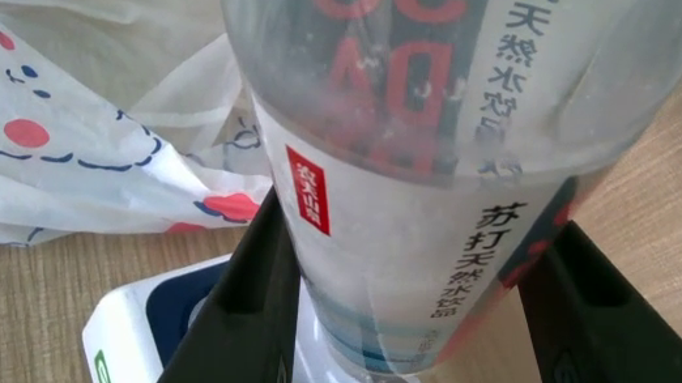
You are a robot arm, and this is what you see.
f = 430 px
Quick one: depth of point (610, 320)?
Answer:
About 2.8 inches.
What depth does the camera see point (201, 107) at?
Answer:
About 10.9 inches.
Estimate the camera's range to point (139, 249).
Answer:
About 8.7 inches.
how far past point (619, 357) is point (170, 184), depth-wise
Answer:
About 5.0 inches.
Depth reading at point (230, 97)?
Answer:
About 11.4 inches.
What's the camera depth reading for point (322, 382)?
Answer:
About 6.6 inches.
